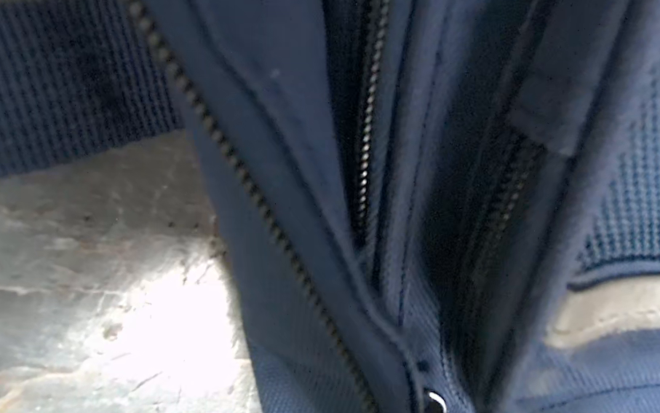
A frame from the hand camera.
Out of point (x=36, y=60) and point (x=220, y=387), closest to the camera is point (x=36, y=60).
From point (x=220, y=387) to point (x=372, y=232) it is 6.4 cm.
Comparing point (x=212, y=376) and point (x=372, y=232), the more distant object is point (x=212, y=376).
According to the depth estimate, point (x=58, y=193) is 9.5 cm from the camera.
